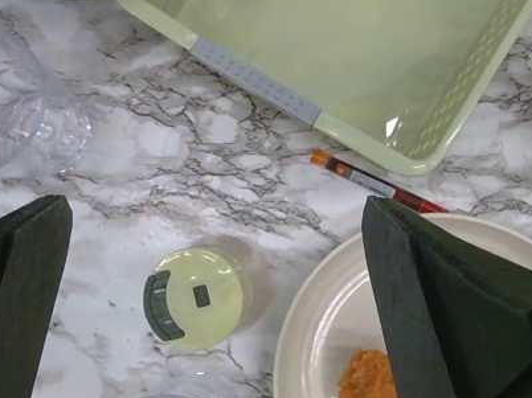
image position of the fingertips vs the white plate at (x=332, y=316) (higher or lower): higher
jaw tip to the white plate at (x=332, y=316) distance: 213mm
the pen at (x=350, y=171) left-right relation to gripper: right
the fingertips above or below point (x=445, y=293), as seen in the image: above
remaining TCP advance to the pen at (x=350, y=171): 124mm
